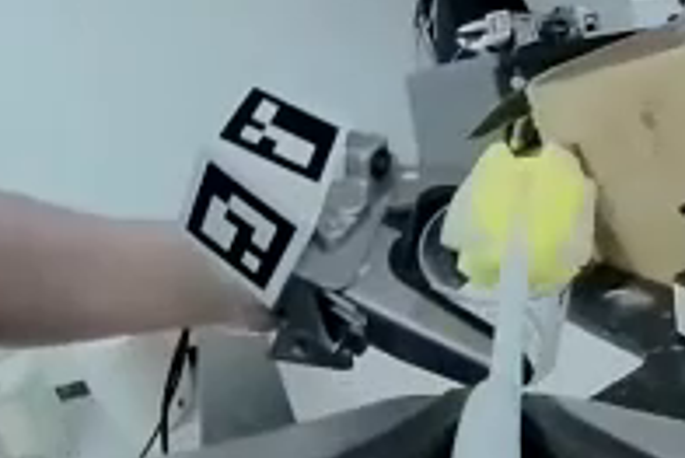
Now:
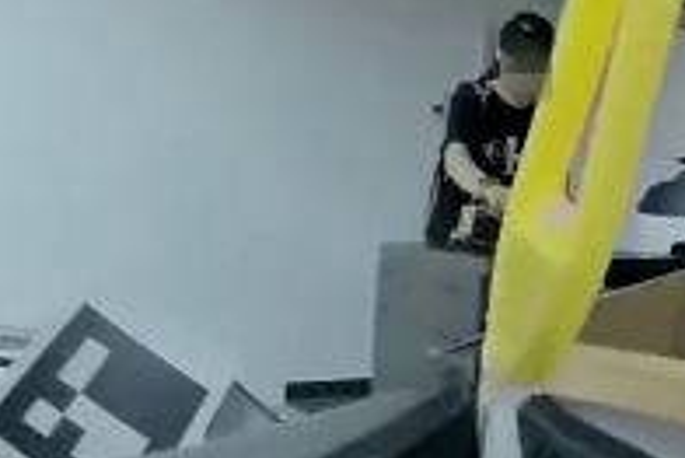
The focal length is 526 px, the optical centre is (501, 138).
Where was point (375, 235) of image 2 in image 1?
[397, 72]
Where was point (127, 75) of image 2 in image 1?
[126, 6]
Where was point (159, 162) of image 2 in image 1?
[182, 75]
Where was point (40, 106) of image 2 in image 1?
[57, 63]
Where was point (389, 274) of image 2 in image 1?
[416, 99]
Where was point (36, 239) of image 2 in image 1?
[98, 181]
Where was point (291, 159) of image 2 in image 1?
[301, 34]
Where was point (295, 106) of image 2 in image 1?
out of view
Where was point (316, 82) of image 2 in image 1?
out of view
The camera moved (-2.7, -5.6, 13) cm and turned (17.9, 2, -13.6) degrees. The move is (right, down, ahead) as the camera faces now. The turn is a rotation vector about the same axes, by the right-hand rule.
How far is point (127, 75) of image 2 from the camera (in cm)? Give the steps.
Match in image 1: (126, 6)
Lens distortion: too large to triangulate
Depth by eye ≈ 197.7 cm
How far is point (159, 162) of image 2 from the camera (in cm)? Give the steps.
Match in image 1: (182, 75)
Lens distortion: too large to triangulate
Depth by eye ≈ 200.7 cm
